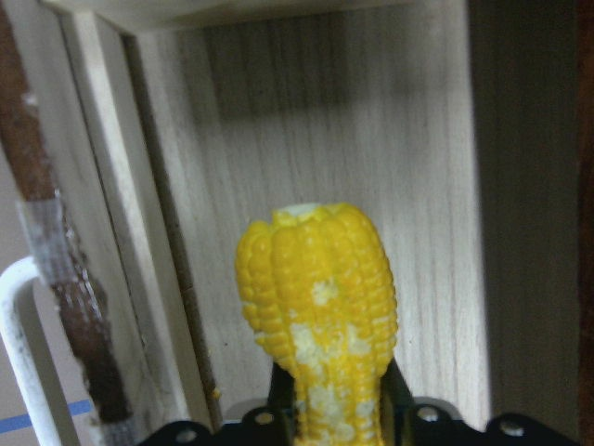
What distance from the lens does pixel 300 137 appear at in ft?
0.573

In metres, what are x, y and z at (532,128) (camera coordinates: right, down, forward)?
(0.099, -0.041, 0.183)

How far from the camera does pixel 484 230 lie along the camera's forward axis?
197 mm

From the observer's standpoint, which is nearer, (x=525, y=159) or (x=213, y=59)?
(x=213, y=59)

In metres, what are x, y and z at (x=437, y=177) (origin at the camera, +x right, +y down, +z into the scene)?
(0.060, -0.021, 0.188)

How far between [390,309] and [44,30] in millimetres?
120

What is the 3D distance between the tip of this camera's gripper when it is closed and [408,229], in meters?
0.073

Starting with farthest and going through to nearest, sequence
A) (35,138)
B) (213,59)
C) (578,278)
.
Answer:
(213,59), (578,278), (35,138)

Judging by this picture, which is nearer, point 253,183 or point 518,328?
point 253,183

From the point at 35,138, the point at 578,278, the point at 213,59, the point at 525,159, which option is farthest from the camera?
the point at 525,159

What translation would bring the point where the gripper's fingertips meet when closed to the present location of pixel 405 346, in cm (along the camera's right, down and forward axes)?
(3.8, 0.0, 4.5)

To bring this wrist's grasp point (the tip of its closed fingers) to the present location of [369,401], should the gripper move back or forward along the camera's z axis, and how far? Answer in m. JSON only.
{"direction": "back", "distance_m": 0.027}

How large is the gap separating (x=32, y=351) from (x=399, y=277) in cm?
14.6

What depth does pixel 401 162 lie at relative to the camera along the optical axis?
7.26 inches

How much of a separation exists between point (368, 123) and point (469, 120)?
4.4cm

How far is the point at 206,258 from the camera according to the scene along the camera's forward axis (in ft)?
0.583

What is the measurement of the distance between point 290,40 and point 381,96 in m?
0.043

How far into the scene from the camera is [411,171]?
0.610ft

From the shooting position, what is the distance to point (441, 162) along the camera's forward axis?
18.7 centimetres

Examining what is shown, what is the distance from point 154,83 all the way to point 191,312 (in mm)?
92

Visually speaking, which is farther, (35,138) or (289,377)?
(289,377)

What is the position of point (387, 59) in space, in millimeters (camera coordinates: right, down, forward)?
(36, -66, 174)

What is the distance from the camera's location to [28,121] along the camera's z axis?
9.1cm

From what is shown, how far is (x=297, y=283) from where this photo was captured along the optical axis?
4.92 inches

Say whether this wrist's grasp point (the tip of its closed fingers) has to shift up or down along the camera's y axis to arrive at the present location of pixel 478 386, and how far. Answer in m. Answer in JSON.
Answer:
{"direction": "down", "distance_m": 0.023}

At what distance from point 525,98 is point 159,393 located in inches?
7.24

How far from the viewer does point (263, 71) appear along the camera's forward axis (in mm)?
166
